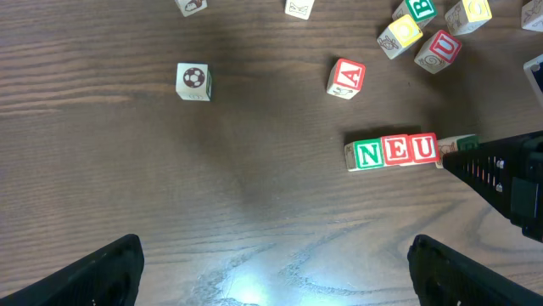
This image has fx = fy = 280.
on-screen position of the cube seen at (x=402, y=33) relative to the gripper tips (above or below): above
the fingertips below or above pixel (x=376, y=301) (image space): above
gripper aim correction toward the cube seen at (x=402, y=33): right: 14.1 cm; up: 5.8 cm
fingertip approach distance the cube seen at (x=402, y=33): 25.4 cm
